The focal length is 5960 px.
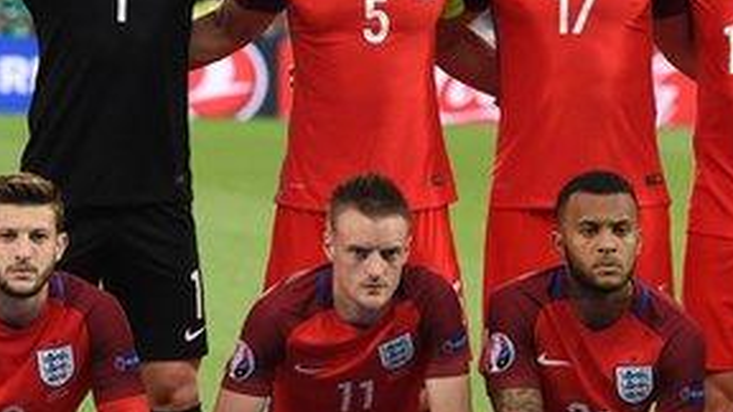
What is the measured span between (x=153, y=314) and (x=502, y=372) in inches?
61.9

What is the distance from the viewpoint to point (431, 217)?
17.3 metres

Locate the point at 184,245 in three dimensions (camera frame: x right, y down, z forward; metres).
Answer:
(-0.53, 0.12, 17.43)

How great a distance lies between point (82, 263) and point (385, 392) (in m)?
1.25

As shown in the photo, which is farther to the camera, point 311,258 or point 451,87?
point 451,87

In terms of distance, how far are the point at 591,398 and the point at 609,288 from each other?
369 mm

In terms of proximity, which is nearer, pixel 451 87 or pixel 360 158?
pixel 360 158

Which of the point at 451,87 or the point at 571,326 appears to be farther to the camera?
the point at 451,87

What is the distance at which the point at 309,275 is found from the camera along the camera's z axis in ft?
54.0

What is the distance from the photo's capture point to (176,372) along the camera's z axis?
57.2ft

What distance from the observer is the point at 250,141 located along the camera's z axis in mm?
45272

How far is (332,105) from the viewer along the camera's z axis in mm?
17219

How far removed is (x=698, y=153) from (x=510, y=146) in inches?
26.3

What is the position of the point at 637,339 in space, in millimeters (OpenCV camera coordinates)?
(736, 363, 16205)

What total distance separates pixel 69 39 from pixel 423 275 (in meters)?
1.44

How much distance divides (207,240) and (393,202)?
18.0m

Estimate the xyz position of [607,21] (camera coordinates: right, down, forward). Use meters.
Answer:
(0.69, -0.53, 17.14)

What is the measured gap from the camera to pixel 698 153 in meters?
17.7

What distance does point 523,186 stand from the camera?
56.6 ft

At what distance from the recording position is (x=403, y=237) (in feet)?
52.5

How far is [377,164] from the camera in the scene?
56.3ft
